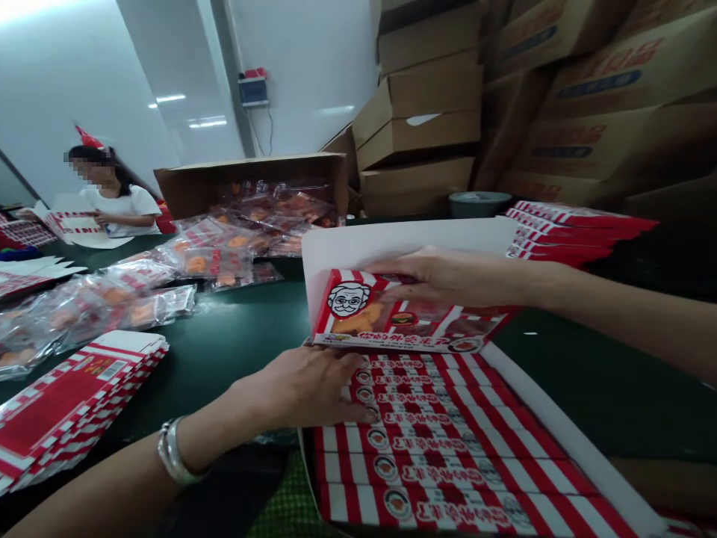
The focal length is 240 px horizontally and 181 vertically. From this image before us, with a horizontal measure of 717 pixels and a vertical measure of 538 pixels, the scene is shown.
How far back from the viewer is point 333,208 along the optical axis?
1.024m

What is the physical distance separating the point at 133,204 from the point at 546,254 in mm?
1756

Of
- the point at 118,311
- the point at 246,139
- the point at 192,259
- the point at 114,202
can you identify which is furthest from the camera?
the point at 246,139

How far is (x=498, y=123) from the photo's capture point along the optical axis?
1266 millimetres

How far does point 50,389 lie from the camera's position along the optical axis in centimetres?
25.2

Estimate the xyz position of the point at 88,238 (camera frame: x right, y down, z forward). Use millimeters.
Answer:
(-1465, -225, 930)

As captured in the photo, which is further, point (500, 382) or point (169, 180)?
point (169, 180)

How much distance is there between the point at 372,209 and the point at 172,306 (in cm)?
127.2

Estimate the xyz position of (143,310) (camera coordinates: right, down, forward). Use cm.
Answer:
(-52.3, 14.1, 46.1)

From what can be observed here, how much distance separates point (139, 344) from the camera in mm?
353

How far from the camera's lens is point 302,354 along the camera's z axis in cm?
24.0

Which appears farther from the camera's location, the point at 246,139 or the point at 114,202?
the point at 246,139

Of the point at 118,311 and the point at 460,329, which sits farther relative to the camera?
the point at 118,311

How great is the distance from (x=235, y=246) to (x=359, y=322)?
59.6 centimetres

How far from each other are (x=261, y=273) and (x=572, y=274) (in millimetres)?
655

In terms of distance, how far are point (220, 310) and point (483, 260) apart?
0.580 metres

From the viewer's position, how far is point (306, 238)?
24.0 centimetres

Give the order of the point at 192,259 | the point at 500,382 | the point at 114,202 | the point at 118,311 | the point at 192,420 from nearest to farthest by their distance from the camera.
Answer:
the point at 192,420 < the point at 500,382 < the point at 118,311 < the point at 192,259 < the point at 114,202

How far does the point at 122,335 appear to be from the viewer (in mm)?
373

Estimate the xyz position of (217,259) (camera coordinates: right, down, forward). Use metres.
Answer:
(-0.444, -0.040, 0.661)

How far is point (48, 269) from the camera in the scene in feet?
2.080

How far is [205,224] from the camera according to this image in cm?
73.1

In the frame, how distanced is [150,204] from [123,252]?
42.0 centimetres
